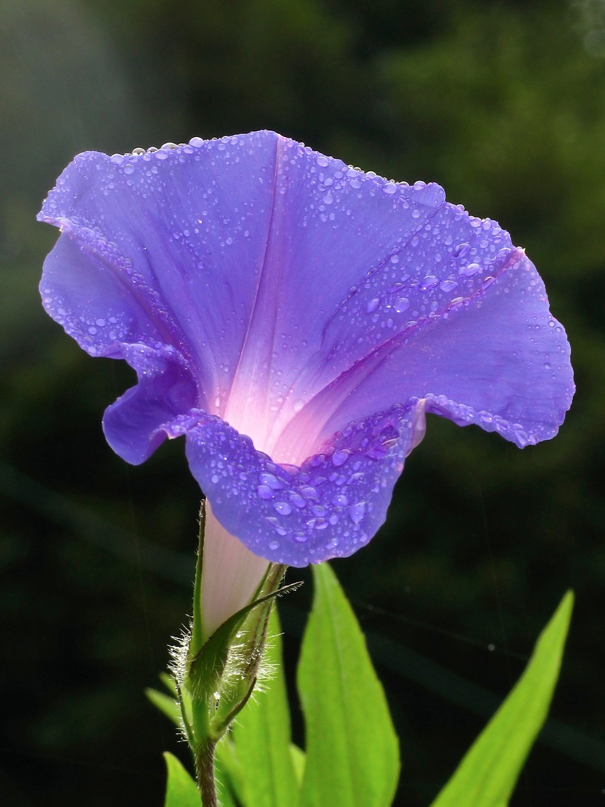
**Question:** Quick question, how long is the green sepal at pixel (x=247, y=654)?
**Answer:** It's 20 millimetres long.

**Question:** How wide do my fingers need to spread to hold the green sepal at pixel (x=247, y=654)?
**Answer:** Somewhere near 3 millimetres.

**Question:** Quick one: depth of the green sepal at pixel (x=247, y=654)?
**Answer:** 136 millimetres from the camera.

